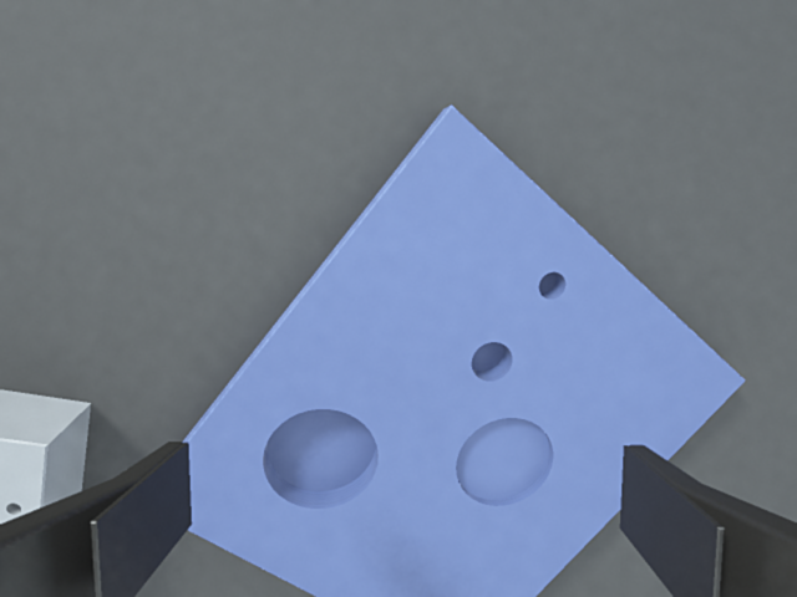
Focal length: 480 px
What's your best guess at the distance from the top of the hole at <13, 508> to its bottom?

Approximately 3 millimeters

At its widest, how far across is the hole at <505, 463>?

Approximately 37 millimeters

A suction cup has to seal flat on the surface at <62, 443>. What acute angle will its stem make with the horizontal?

Approximately 0 degrees

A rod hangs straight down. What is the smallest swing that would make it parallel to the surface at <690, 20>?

Approximately 90 degrees

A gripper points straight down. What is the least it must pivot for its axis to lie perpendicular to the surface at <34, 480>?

Approximately 0 degrees

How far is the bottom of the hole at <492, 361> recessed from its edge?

Approximately 9 millimeters

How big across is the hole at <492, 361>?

Approximately 14 millimeters

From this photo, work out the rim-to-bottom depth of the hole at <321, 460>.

Approximately 10 millimeters

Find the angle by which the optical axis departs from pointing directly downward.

Approximately 17 degrees

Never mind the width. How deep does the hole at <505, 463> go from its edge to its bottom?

Approximately 3 millimeters

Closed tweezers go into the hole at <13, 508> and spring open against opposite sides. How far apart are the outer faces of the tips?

Approximately 4 millimeters

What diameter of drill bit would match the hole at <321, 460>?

Approximately 39 millimeters

